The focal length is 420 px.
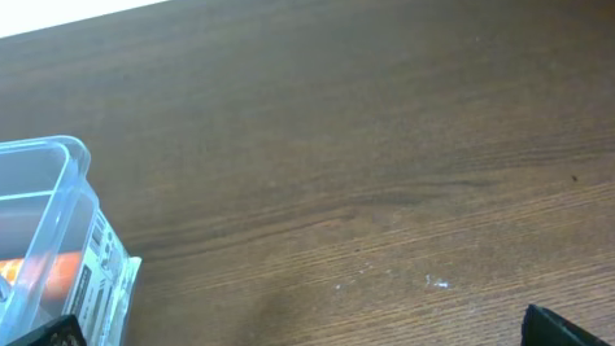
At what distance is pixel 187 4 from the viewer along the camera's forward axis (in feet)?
1.78

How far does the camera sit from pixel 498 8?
0.45 metres

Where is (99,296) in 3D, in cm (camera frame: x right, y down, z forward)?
(-10.3, 6.1, 20.0)

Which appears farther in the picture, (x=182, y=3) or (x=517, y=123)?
(x=182, y=3)

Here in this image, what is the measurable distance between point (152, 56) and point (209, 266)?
293mm

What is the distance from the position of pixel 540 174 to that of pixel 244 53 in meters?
0.30

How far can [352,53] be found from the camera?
42.0 centimetres

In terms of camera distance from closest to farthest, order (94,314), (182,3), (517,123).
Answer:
(94,314) → (517,123) → (182,3)

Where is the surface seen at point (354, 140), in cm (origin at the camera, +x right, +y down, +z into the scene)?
(3.6, -2.5, 33.1)

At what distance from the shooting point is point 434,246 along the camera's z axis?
25.8cm

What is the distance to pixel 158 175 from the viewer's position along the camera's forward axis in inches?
12.80

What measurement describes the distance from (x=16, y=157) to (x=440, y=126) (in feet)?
0.93

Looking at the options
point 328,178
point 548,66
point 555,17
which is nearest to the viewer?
point 328,178

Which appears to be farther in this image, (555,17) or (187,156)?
(555,17)

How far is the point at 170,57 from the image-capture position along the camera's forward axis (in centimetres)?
45.4

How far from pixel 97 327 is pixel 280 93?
0.826ft

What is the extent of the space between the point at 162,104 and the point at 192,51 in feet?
0.32

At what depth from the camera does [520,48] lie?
0.40 m

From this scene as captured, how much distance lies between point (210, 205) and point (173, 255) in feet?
0.15

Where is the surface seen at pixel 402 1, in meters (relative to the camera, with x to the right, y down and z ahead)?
(0.107, -0.194, 0.487)

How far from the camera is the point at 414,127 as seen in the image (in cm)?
33.5

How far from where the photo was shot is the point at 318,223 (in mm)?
278

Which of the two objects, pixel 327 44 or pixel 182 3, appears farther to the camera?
pixel 182 3
